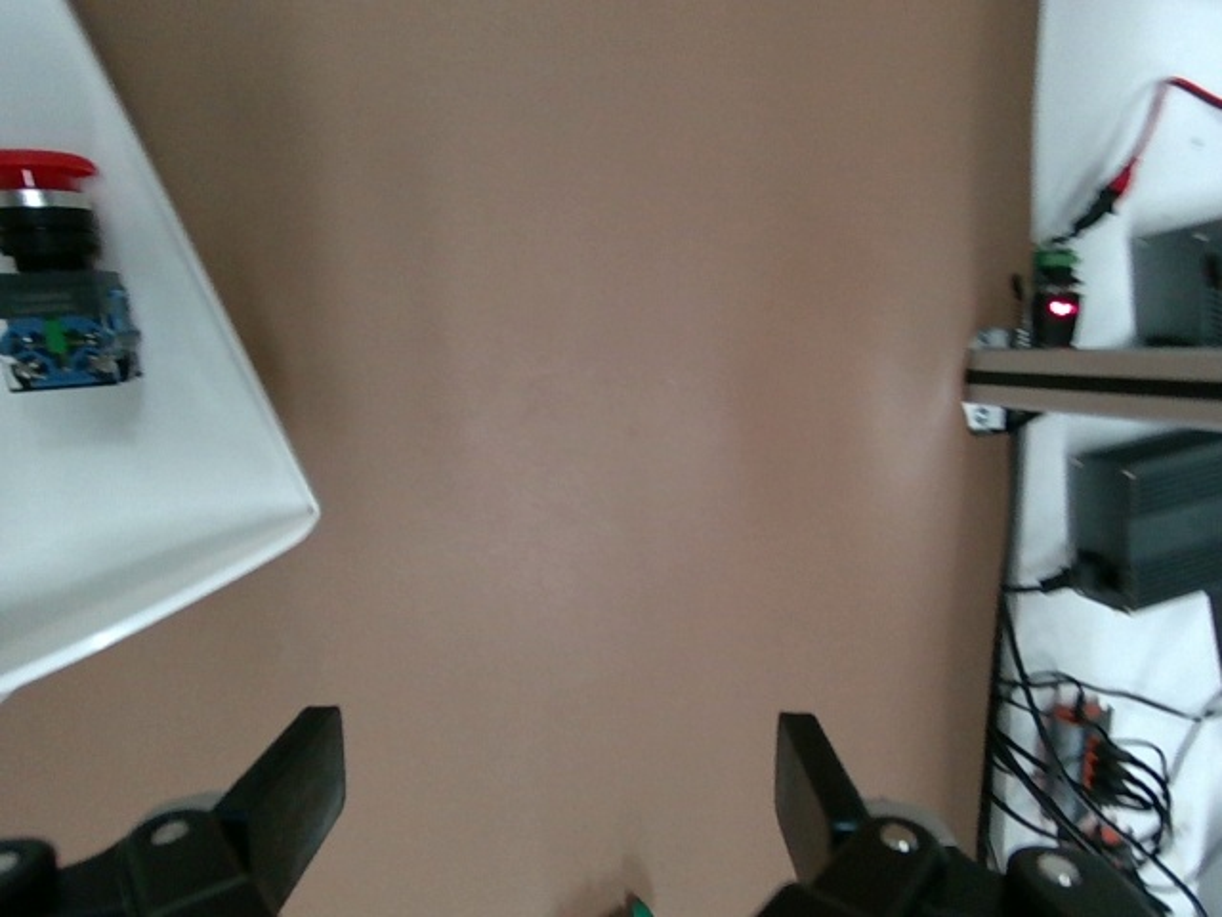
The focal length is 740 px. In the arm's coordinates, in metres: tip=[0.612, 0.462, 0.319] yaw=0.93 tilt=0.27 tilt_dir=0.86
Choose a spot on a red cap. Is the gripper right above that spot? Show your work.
Red cap: pixel (48, 170)
Where the gripper would land: (461, 492)
Error right in the image ≈ -0.144 m
Error up in the image ≈ 0.147 m
Image right, in the arm's axes = (cos(yaw), sin(yaw)) = (cos(0.93), sin(0.93)) = (0.598, 0.802)
Image up, in the arm's axes = (-sin(yaw), cos(yaw)) = (-0.802, 0.598)
Move = error right * image right + error up * image up = -0.144 * (0.598, 0.802) + 0.147 * (-0.802, 0.598) = (-0.204, -0.028) m
Target = tip + move = (0.612, 0.462) + (-0.204, -0.028) = (0.408, 0.434) m
Distance to move = sqrt((-0.204)^2 + (-0.028)^2) = 0.206 m
Lined up (within 0.02 m)? 0.206 >= 0.02, so no
